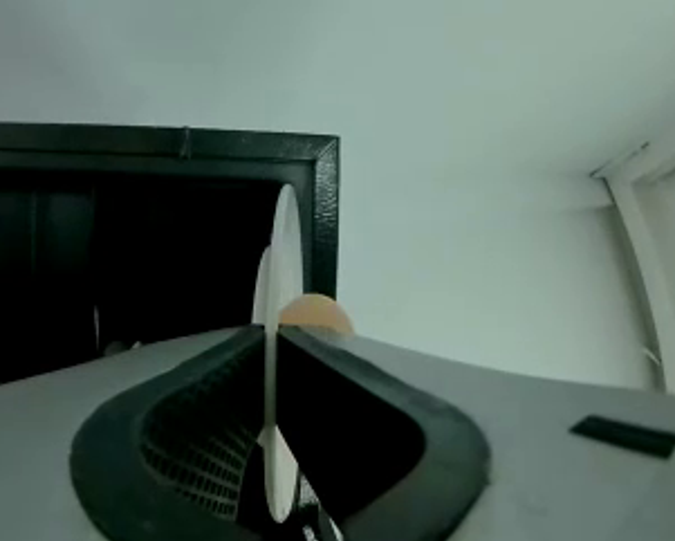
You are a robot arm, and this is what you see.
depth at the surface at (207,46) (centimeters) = 49.2
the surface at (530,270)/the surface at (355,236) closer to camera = surface at (355,236)
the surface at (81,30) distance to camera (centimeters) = 37.8
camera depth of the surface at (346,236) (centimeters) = 109.4
